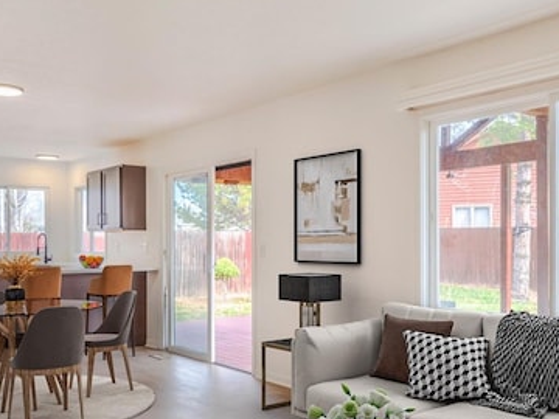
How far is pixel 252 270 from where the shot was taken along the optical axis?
5941 mm

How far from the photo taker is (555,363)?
3166 millimetres

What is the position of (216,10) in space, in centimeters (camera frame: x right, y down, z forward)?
(-36, -112, 355)

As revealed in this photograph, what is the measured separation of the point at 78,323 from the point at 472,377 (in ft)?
8.63

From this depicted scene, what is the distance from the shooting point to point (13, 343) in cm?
461

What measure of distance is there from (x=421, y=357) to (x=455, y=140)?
159 centimetres

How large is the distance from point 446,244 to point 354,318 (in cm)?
98

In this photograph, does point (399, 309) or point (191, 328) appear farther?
point (191, 328)

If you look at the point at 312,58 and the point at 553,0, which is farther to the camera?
the point at 312,58

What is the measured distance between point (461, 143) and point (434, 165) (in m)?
0.25

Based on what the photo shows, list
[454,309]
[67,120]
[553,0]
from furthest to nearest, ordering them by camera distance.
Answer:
[67,120] > [454,309] > [553,0]

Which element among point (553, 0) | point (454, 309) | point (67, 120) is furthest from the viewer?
point (67, 120)

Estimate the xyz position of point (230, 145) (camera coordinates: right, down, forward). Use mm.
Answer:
(-495, -647, 6293)

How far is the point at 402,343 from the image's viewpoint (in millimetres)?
3798

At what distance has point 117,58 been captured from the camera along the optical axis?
4441mm

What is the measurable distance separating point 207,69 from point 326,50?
96 centimetres

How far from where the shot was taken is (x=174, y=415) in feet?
14.8

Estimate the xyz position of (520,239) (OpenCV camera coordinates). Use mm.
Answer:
(1517, 193, 3886)

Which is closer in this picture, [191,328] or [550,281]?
[550,281]

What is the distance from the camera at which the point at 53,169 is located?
9.89 metres

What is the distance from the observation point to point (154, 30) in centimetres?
388

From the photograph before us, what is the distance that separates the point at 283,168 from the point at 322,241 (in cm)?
86

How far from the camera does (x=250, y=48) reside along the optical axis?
167 inches
